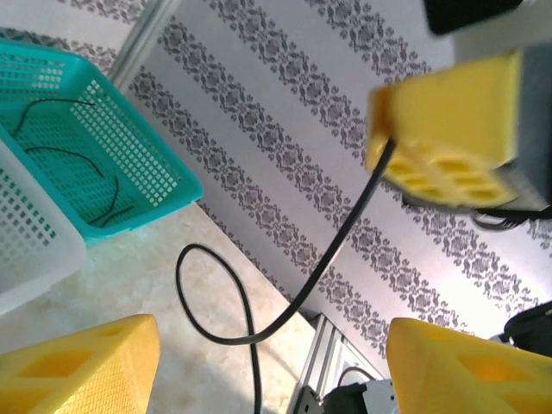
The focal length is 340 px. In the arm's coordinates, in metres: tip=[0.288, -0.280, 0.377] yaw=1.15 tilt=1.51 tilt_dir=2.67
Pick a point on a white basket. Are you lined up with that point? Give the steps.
White basket: at (43, 249)
Going straight down, the gripper lands: below the picture
Gap right in the picture ≈ -0.095 m
Gap up in the picture ≈ 0.234 m
Picture right, in the arm's axes = (cos(yaw), sin(yaw)) = (cos(1.15), sin(1.15)) = (0.408, 0.913)
Picture up, in the arm's axes = (-sin(yaw), cos(yaw)) = (-0.913, 0.408)
Move = gap right × picture right + gap up × picture up = -0.095 × (0.408, 0.913) + 0.234 × (-0.913, 0.408) = (-0.252, 0.009) m
Target = tip + move = (0.288, -0.280) + (-0.252, 0.009) = (0.036, -0.271) m
Distance to move = √((-0.252)² + 0.009²) = 0.252 m
Lined up (within 0.02 m)? 0.252 ≥ 0.02, so no
